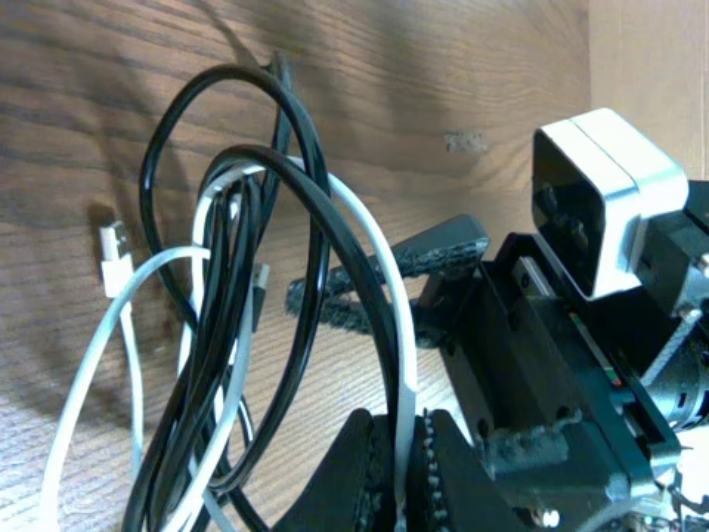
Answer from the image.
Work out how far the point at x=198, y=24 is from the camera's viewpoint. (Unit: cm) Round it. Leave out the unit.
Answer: 22
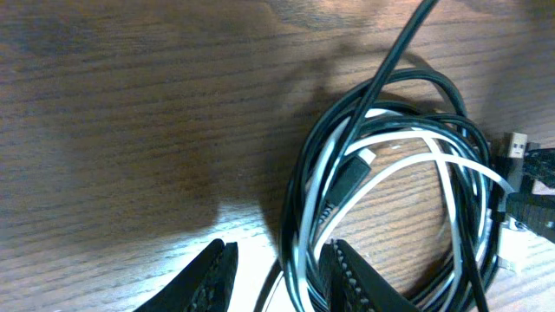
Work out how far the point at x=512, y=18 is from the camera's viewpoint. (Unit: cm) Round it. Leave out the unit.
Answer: 14
